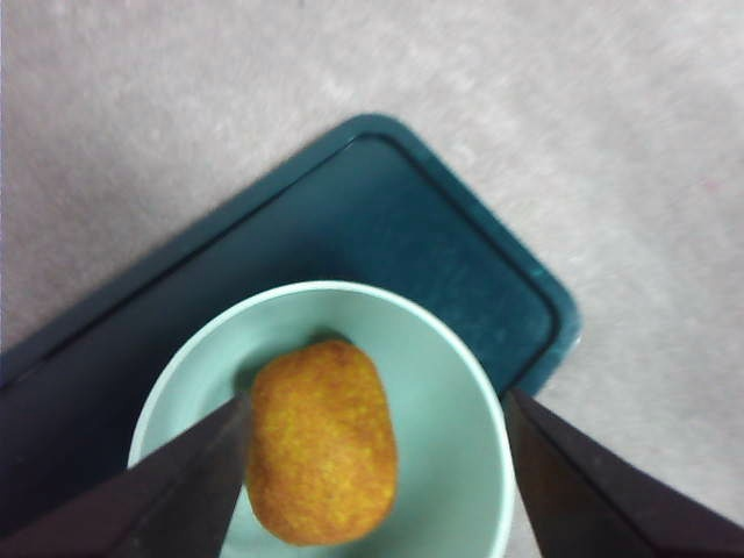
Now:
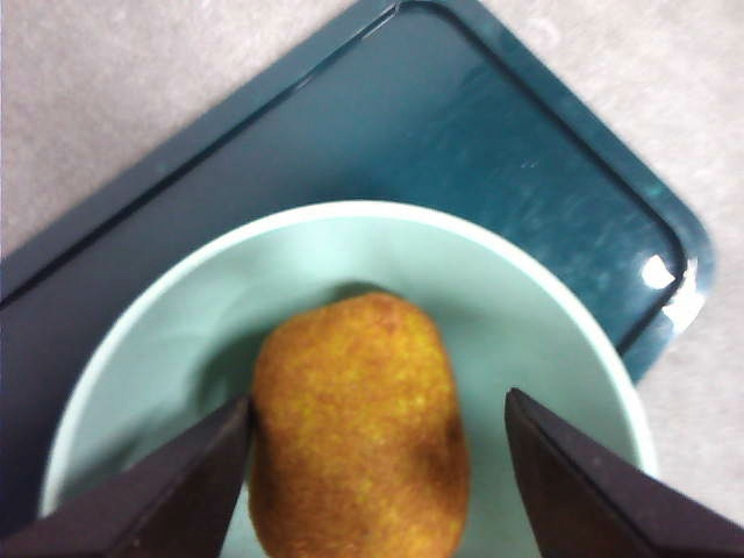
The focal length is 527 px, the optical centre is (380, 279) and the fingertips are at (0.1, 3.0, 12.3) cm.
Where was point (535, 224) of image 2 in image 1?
[453, 293]
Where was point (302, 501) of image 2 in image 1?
[288, 478]
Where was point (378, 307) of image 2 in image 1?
[334, 350]
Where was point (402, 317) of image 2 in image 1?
[351, 356]
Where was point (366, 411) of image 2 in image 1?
[328, 417]
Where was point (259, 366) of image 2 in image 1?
[255, 392]
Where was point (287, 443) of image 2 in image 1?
[276, 440]
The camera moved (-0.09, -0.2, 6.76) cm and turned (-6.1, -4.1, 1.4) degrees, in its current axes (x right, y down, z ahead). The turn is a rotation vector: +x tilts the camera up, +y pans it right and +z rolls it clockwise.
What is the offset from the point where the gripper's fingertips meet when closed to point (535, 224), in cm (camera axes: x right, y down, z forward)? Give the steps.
Same point in image 1: (453, 293)
Lens distortion: small
Without the rotation = (453, 293) rotated by (6.1, 4.1, -1.4) degrees = (492, 234)
Disparity in x = 492 - 535 = -43 px
Pixels from centre = 492 - 380 = 112 px
Depth = (focal length * move right - pixels from centre * move ahead) / disparity = (527 * (-0.09) - 112 * 6.76) / (-43) = (-47.43 - 757.12) / (-43) = -804.55 / (-43) = 18.7 cm
Right of the camera = (x - centre x) * depth / focal length = (535 - 380) * 18.7 / 527 = 5.5 cm
Down from the camera = (y - centre y) * depth / focal length = (224 - 279) * 18.7 / 527 = -2.0 cm
Offset = (right, down, depth) - fingertips = (5.5, -2.0, 18.7) - (0.1, 3.0, 12.3) = (5.4, -5.0, 6.4) cm
If I closed now, would that point be between the fingertips? no
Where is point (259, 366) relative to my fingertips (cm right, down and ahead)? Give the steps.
Same point in image 1: (255, 392)
Lens distortion: small
Without the rotation = (255, 392) rotated by (6.1, 4.1, -1.4) degrees = (298, 336)
Disparity in x = 298 - 259 = 39 px
Pixels from centre = 298 - 380 = -82 px
Depth = (focal length * move right - pixels from centre * move ahead) / disparity = (527 * (-0.09) - (-82) * 6.76) / 39 = (-47.43 - (-554.32)) / 39 = 506.89 / 39 = 13.0 cm
Right of the camera = (x - centre x) * depth / focal length = (259 - 380) * 13.0 / 527 = -3.0 cm
Down from the camera = (y - centre y) * depth / focal length = (366 - 279) * 13.0 / 527 = 2.1 cm
Offset = (right, down, depth) - fingertips = (-3.0, 2.1, 13.0) - (0.1, 3.0, 12.3) = (-3.1, -0.9, 0.7) cm
If I closed now, would that point be between the fingertips? maybe
